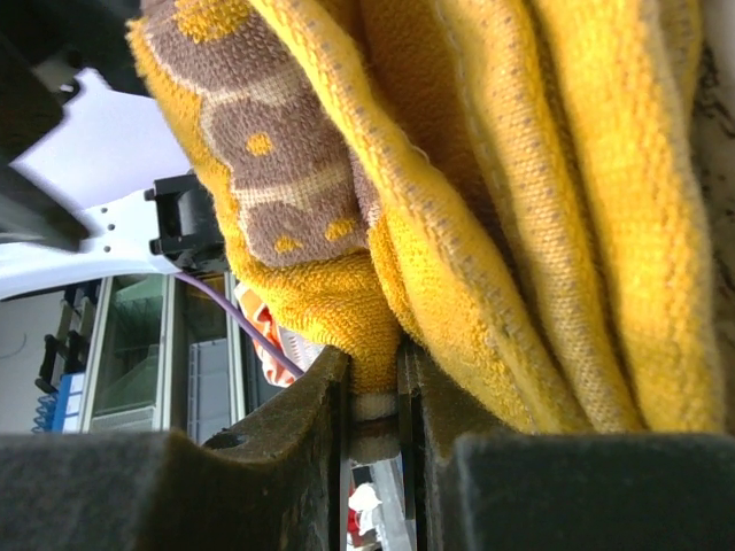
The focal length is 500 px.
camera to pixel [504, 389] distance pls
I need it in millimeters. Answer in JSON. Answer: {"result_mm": 84}
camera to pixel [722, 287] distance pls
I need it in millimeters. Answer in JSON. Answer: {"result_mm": 46}
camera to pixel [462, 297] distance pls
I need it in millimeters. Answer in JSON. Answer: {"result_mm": 83}
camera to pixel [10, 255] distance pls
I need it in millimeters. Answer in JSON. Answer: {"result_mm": 426}
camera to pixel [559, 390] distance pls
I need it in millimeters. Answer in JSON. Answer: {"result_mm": 74}
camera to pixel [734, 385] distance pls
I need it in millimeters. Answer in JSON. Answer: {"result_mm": 46}
